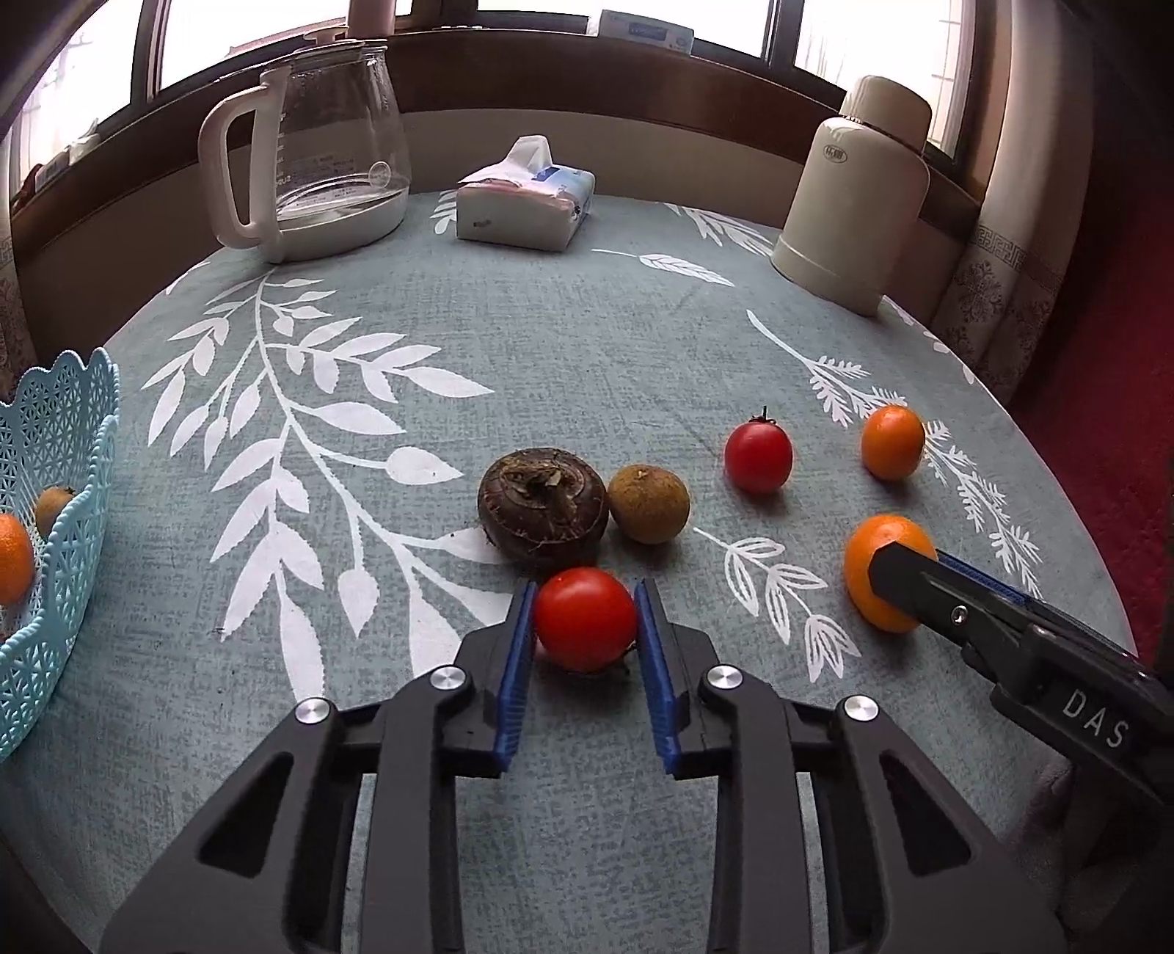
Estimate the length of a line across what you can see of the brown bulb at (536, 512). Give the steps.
Physical size ≈ 4.0 cm
Edge pixels: (484, 530), (606, 489)
Size in pixels = √((606 - 484)² + (530 - 489)²) = 129 px
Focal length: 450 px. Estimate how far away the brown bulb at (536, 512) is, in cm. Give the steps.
Depth = focal length × physical size / size in pixels = 450 × 4.0 / 129 = 14.0 cm
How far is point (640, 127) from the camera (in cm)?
45.2
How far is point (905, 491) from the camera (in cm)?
19.3
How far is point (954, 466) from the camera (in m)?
0.218
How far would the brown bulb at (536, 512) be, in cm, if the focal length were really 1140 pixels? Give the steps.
Depth = focal length × physical size / size in pixels = 1140 × 4.0 / 129 = 35.3 cm
